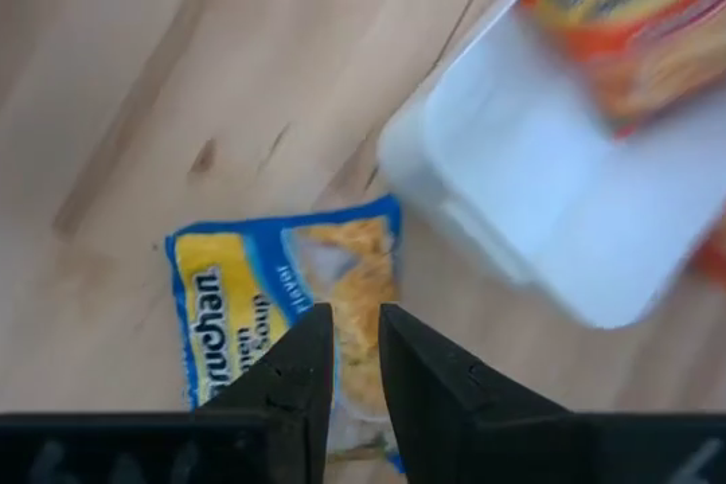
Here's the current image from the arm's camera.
The blue packet at 285,309 is located 10.2cm from the end effector's fingertips.
To line the gripper up with the white tray at 569,202, it needs to move 14.5cm right.
The forward offset of the white tray at 569,202 from the gripper's fingertips along the gripper's pointing direction is 16.4cm.
